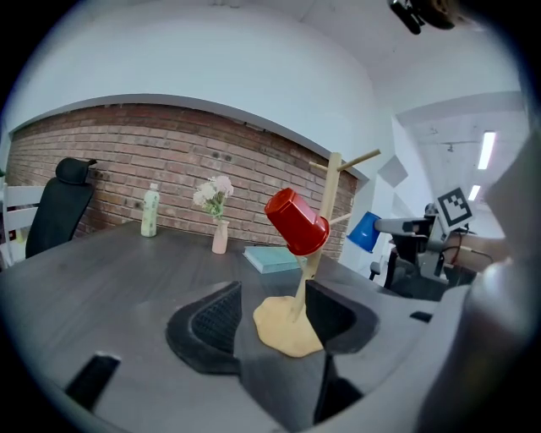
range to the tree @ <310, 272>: 20.4 centimetres.
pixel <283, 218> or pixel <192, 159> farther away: Pixel <192, 159>.
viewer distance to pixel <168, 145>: 53.0 centimetres.
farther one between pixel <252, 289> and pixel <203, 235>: Pixel <203, 235>.
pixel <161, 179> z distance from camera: 54.6 centimetres.
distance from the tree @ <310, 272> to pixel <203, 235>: 61.6 centimetres.
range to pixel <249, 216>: 73.6 centimetres.
